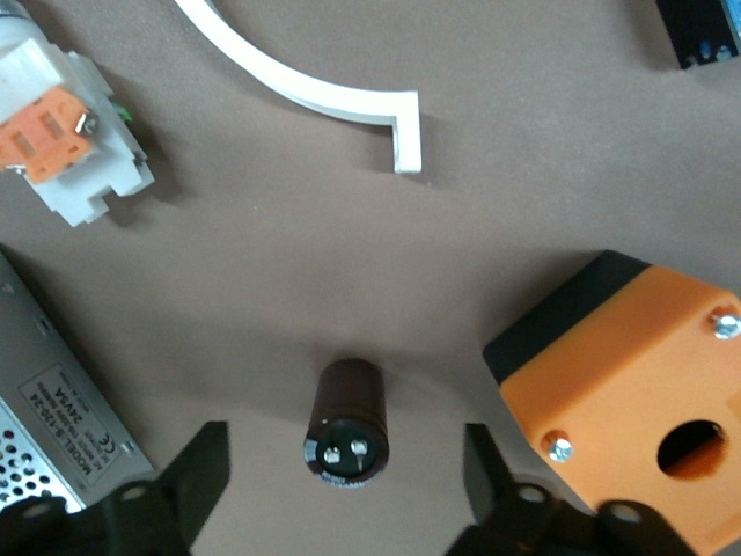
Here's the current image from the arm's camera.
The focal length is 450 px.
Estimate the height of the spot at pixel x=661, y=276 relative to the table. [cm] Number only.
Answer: 4
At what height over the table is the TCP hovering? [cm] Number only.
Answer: 4
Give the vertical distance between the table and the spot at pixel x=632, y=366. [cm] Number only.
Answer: 6
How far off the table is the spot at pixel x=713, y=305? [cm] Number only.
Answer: 6
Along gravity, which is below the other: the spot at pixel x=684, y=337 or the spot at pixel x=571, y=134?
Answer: spot at pixel x=571, y=134
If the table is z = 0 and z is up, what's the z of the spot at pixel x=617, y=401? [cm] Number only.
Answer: 6
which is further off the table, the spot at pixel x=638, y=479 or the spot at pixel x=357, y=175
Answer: spot at pixel x=638, y=479
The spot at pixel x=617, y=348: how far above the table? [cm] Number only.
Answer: 6
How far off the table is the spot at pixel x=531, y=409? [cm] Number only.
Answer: 5
